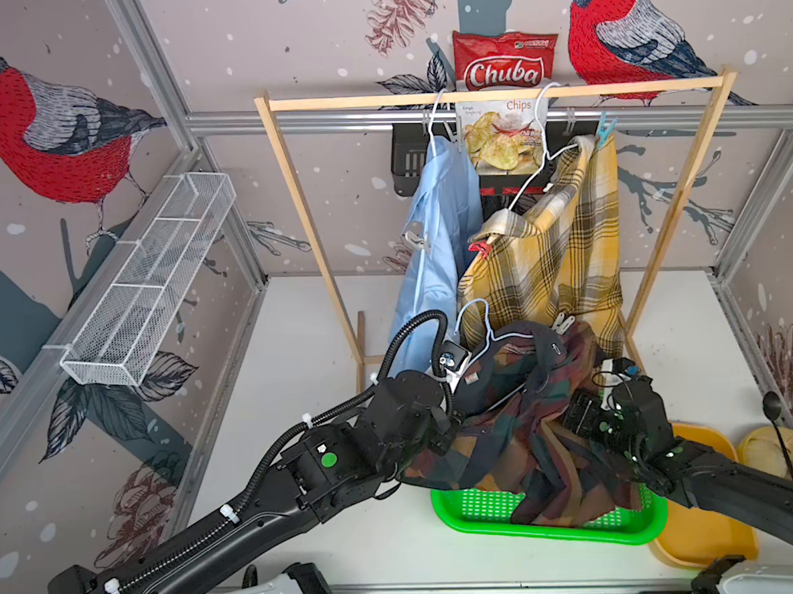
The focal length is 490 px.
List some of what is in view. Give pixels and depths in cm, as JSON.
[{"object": "wooden clothes rack", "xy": [727, 83], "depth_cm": 63.3}, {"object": "white hanger of yellow shirt", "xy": [568, 148], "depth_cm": 73.1}, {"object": "teal clothespin", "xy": [605, 132], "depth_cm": 79.0}, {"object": "black spoon in bowl", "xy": [772, 401], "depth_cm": 90.3}, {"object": "red Chuba chips bag", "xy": [501, 138], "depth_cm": 87.6}, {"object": "white wire mesh basket", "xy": [124, 334], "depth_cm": 72.1}]
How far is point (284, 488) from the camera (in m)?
0.466
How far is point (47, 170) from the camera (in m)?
0.673
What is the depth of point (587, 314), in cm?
105.1
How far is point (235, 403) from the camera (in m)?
1.010
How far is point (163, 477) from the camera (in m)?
0.903
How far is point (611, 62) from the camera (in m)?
0.904
